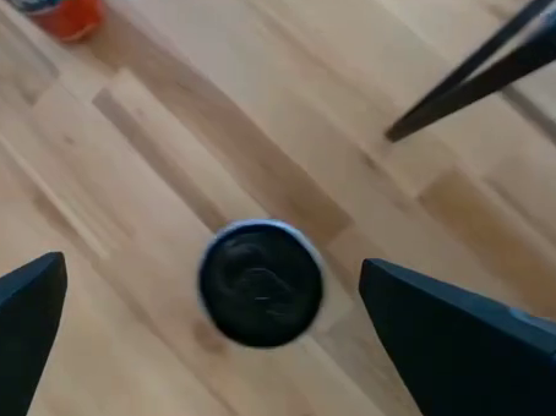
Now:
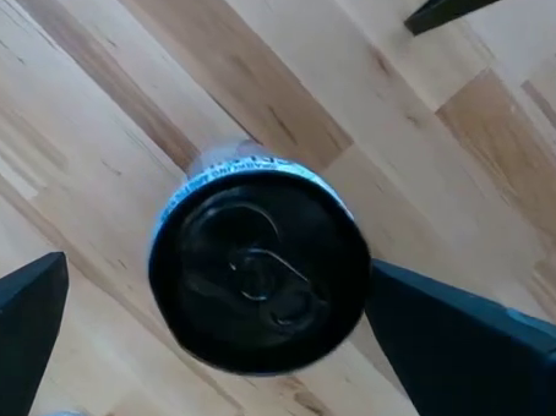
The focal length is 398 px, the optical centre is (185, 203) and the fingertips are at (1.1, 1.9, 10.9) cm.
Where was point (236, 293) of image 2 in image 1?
[247, 295]
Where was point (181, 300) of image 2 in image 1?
[215, 302]
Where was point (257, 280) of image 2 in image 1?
[259, 287]
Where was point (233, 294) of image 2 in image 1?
[245, 296]
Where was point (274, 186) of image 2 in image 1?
[272, 235]
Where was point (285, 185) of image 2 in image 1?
[278, 235]
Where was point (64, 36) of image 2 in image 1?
[140, 144]
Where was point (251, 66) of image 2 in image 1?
[274, 169]
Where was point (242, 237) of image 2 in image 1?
[250, 263]
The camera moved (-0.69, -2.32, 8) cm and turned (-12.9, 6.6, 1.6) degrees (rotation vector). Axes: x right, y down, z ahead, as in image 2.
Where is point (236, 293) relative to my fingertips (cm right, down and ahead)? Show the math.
Match in image 1: (247, 295)
Lens distortion: small
With the camera's turn undone = (247, 295) rotated by (12.9, -6.6, -1.6) degrees = (201, 202)
Disparity in y = 202 - 293 = -91 px
Pixels from centre = 202 - 203 = -1 px
Depth = (focal length · move down - pixels from centre · move ahead) / disparity = (398 · (-2.32) - (-1) · 8) / (-91) = (-923.36 - (-8)) / (-91) = -915.36 / (-91) = 10.1 cm
Right of the camera = (x - centre x) · depth / focal length = (236 - 185) · 10.1 / 398 = 1.3 cm
Down from the camera = (y - centre y) · depth / focal length = (293 - 203) · 10.1 / 398 = 2.3 cm
From the fingertips = (right, down, depth) - fingertips = (1.3, 2.3, 10.1) - (1.1, 1.9, 10.9) = (0.2, 0.4, -0.8) cm
Would the fingertips close on that exact spot? yes
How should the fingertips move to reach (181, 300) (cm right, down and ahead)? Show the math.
Match in image 1: (215, 302)
Lens distortion: small
With the camera's turn undone = (215, 302) rotated by (12.9, -6.6, -1.6) degrees = (170, 210)
Disparity in y = 210 - 300 = -90 px
Pixels from centre = 210 - 203 = 7 px
Depth = (focal length · move down - pixels from centre · move ahead) / disparity = (398 · (-2.32) - 7 · 8) / (-90) = (-923.36 - 56) / (-90) = -979.36 / (-90) = 10.9 cm
Right of the camera = (x - centre x) · depth / focal length = (181 - 185) · 10.9 / 398 = -0.1 cm
Down from the camera = (y - centre y) · depth / focal length = (300 - 203) · 10.9 / 398 = 2.7 cm
From the fingertips = (right, down, depth) - fingertips = (-0.1, 2.7, 10.9) - (1.1, 1.9, 10.9) = (-1.2, 0.8, 0.0) cm
Would the fingertips close on that exact spot? yes
